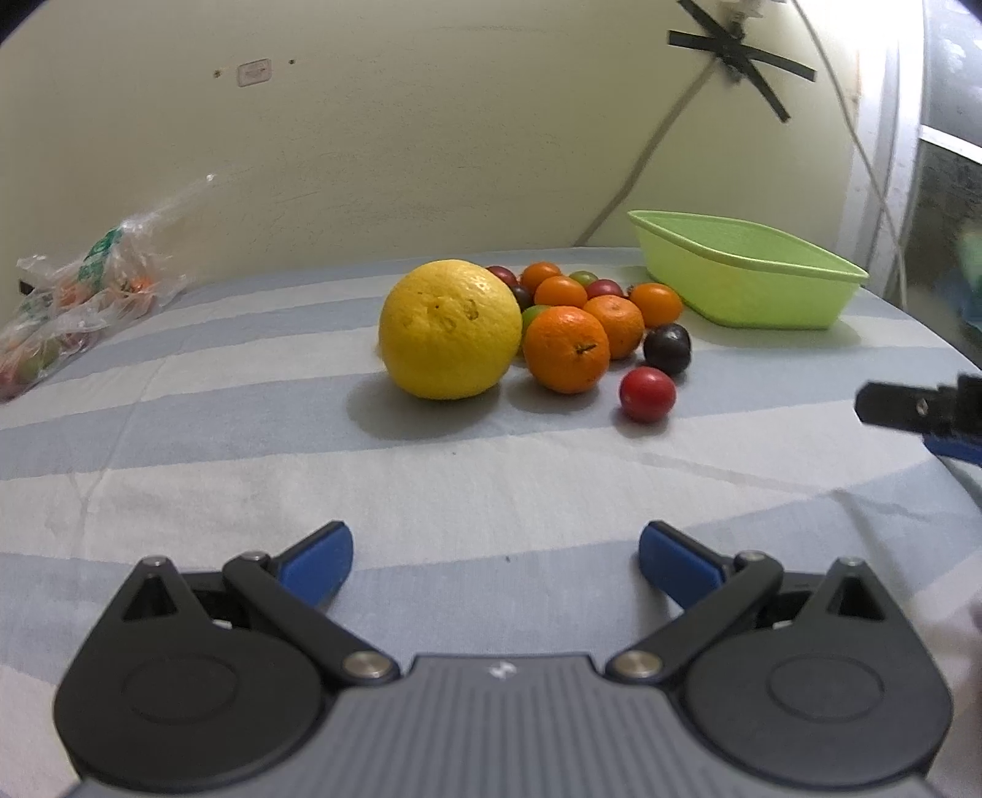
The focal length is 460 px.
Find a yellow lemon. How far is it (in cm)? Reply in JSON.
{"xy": [452, 320], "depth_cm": 19.6}
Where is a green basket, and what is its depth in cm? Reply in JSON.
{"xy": [738, 272], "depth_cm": 26.4}
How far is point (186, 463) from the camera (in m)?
0.187
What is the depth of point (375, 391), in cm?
23.4
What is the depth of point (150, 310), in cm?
36.0
